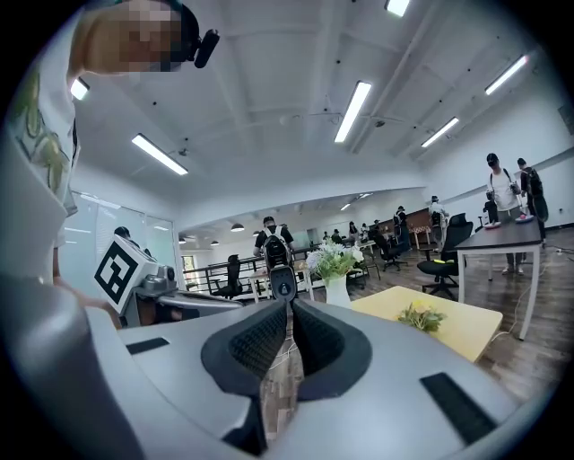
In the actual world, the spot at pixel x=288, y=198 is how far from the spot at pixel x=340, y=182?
Looks like 161.2 cm.

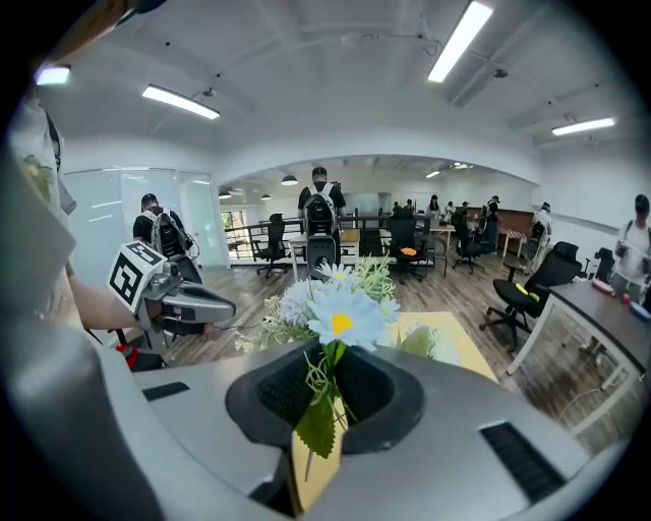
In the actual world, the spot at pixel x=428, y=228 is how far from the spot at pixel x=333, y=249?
Looks like 237.7 cm.

